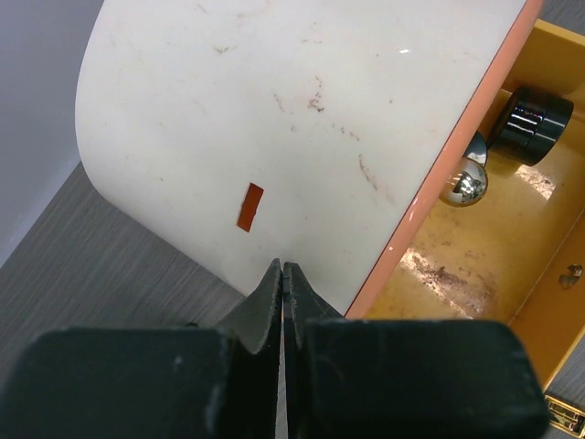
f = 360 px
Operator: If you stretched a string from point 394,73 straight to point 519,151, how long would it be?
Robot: 15.3 centimeters
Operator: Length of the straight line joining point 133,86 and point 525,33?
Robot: 15.8 centimeters
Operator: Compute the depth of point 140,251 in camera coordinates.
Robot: 43.4 centimeters
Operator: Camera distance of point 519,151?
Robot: 23.1 centimeters
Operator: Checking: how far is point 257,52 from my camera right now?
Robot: 13.9 centimeters
